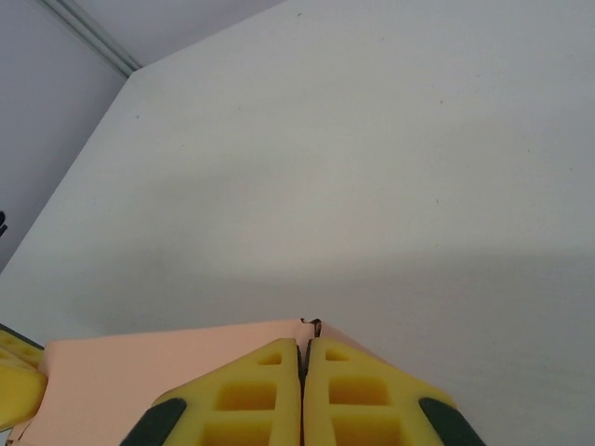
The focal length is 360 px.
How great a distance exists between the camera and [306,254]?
9.54 inches

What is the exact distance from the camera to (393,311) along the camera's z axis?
0.19 meters

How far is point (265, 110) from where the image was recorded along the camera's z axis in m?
0.37

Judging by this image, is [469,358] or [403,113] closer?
[469,358]

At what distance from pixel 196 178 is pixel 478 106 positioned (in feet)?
0.86

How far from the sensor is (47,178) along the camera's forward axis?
0.62 m

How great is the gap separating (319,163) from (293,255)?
7.8 cm

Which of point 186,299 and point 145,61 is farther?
point 145,61

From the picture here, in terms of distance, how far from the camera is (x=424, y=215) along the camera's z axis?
0.688 ft

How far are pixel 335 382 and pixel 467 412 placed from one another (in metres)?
0.11

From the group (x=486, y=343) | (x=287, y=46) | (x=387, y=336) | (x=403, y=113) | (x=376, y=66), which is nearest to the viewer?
(x=486, y=343)

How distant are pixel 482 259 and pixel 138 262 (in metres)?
0.30

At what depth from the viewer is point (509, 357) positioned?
0.15 meters

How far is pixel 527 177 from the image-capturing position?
0.19 metres

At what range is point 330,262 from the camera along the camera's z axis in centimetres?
22.9

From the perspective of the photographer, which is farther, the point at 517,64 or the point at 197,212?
the point at 197,212

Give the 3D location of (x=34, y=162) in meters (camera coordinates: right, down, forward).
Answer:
(-0.448, -0.102, 0.608)

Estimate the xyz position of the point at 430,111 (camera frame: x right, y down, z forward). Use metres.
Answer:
(0.090, -0.076, 0.247)

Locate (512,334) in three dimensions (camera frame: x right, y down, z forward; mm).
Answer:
(93, 49, 156)

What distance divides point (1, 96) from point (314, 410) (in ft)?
2.43

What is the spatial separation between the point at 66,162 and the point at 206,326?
0.56 meters

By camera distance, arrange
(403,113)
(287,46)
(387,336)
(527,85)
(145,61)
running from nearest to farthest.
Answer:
(387,336) → (527,85) → (403,113) → (287,46) → (145,61)

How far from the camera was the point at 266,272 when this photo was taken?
253mm
